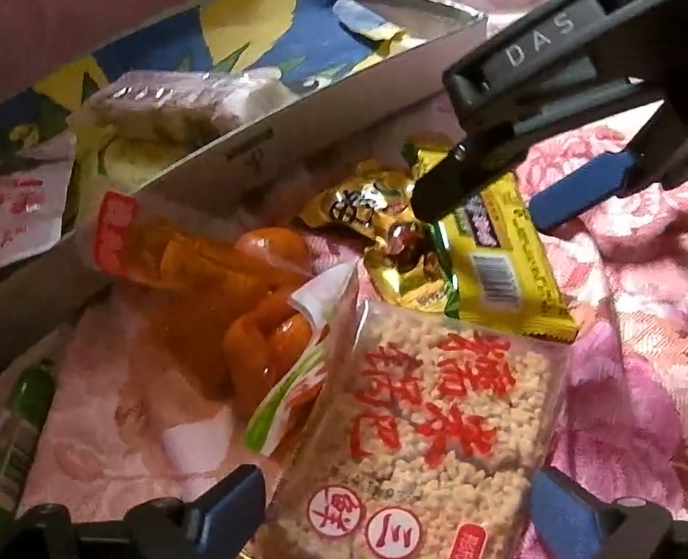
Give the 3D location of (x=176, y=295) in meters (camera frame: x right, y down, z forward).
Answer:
(-0.063, 0.005, 0.196)

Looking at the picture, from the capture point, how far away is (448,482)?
0.15 m

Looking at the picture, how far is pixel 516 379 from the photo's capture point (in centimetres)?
17.0

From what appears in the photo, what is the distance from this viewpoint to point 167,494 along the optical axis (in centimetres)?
16.5

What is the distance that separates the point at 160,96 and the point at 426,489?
244 mm

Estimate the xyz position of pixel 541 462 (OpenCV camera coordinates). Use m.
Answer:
(0.062, 0.057, 0.154)

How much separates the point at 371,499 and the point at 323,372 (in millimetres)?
44

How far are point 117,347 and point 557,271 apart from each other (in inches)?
7.49

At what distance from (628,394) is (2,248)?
0.846 feet

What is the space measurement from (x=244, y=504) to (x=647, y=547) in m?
0.09

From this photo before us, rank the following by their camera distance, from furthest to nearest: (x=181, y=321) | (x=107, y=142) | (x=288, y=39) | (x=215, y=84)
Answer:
(x=288, y=39) → (x=107, y=142) → (x=215, y=84) → (x=181, y=321)

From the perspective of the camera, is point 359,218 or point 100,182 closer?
point 359,218

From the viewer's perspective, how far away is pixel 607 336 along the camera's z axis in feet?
0.64

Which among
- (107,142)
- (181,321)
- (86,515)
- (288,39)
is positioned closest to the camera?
(86,515)

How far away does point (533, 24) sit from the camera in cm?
12.3

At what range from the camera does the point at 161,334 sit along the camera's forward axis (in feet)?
0.68

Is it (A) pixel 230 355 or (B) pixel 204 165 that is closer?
(A) pixel 230 355

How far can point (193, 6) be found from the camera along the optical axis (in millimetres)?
412

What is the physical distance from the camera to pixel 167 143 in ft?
0.94

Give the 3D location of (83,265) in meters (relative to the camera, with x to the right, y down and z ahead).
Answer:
(-0.110, -0.009, 0.207)

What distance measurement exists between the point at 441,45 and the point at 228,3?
240 mm

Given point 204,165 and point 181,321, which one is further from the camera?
point 204,165

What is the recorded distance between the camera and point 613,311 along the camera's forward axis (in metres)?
0.20
